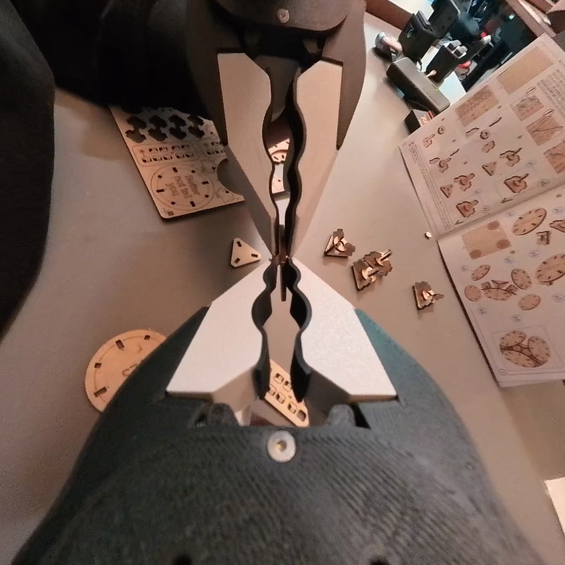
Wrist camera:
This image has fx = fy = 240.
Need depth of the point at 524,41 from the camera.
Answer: I'd say 1406 mm.
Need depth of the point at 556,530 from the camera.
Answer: I'd say 216 mm.
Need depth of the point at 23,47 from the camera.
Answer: I'd say 153 mm.
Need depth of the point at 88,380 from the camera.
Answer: I'd say 146 mm.
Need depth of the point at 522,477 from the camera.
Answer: I'd say 226 mm.
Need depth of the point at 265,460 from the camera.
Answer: I'd say 48 mm.
